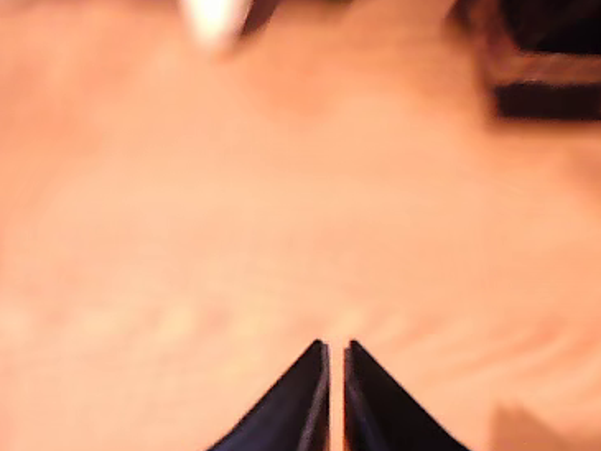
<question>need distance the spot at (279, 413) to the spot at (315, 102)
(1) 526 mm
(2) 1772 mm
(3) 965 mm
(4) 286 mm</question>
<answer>(4) 286 mm</answer>
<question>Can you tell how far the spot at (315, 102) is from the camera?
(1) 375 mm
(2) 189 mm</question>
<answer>(1) 375 mm</answer>
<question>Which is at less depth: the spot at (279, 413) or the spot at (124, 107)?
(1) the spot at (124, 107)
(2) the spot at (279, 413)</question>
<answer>(2) the spot at (279, 413)</answer>
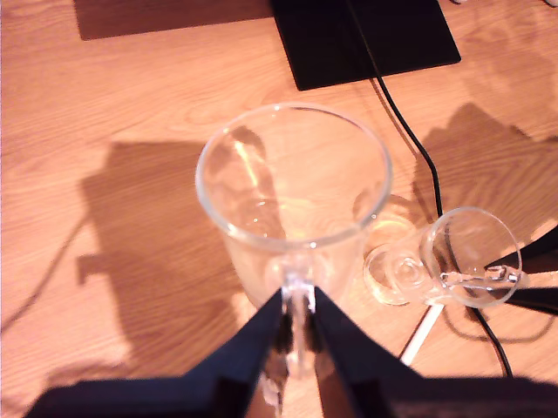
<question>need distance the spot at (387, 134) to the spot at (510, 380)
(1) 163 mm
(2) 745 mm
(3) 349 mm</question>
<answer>(3) 349 mm</answer>
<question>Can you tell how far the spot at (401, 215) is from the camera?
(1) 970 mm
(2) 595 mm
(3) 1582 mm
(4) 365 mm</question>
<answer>(4) 365 mm</answer>
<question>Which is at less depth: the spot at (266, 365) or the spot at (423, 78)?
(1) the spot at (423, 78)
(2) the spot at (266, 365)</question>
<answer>(2) the spot at (266, 365)</answer>
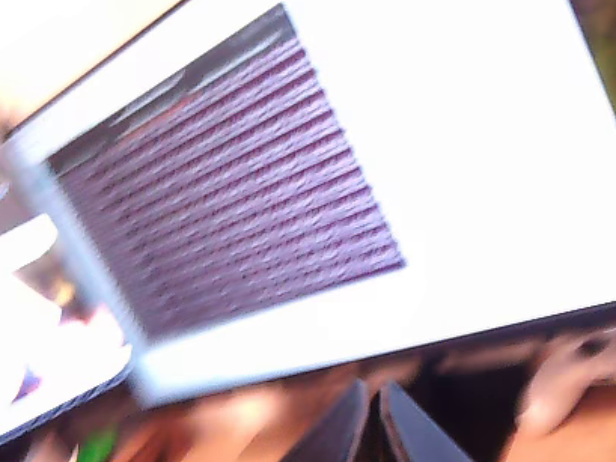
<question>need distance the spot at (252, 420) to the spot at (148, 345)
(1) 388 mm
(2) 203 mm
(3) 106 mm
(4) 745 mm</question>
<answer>(2) 203 mm</answer>
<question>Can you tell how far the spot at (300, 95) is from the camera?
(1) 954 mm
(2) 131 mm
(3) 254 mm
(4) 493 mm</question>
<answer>(4) 493 mm</answer>
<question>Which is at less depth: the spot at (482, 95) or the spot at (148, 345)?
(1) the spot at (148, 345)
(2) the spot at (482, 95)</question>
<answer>(2) the spot at (482, 95)</answer>
